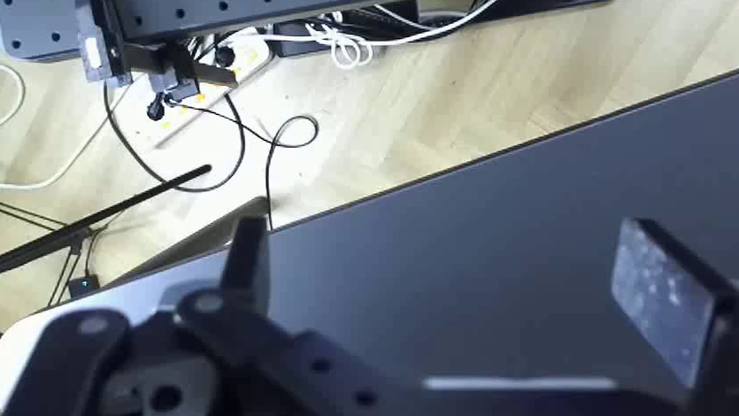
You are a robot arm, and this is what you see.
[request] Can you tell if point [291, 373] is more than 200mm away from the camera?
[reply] No
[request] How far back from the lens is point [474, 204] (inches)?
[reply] 17.4in
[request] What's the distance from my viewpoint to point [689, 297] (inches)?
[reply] 5.3in
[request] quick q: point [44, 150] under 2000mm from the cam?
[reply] Yes
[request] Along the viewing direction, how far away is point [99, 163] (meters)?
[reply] 1.236m
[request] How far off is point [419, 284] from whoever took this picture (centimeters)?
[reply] 45.5cm
